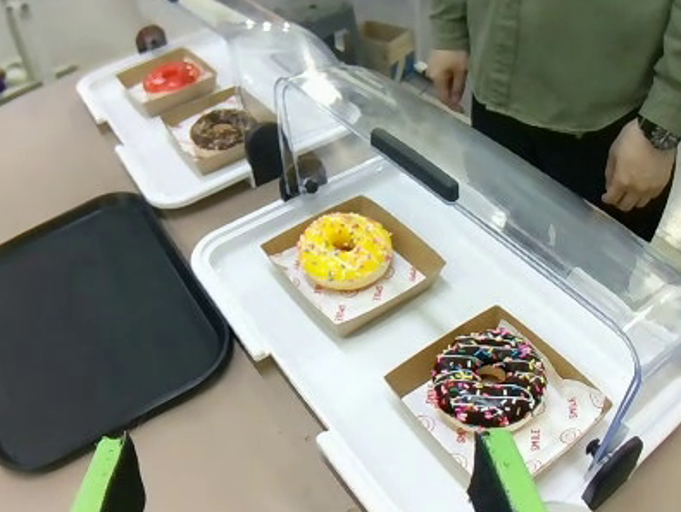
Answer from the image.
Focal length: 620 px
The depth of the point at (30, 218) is 30.2 in.
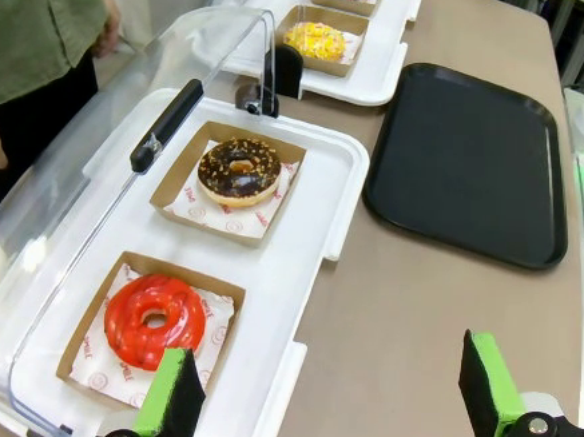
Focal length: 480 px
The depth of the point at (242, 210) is 20.9 in.
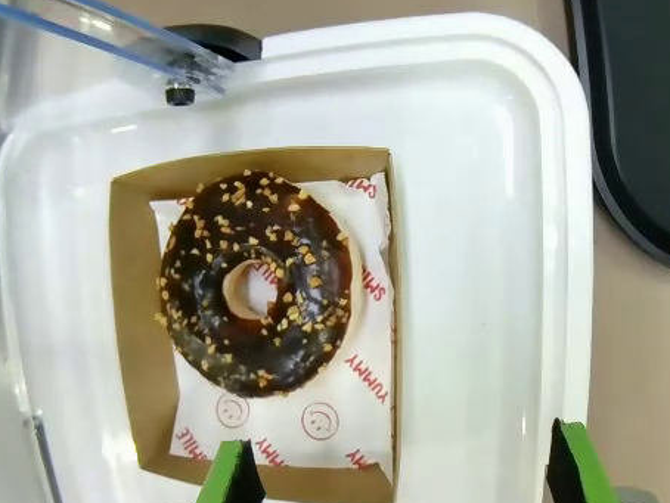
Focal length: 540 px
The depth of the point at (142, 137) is 10.2 in.
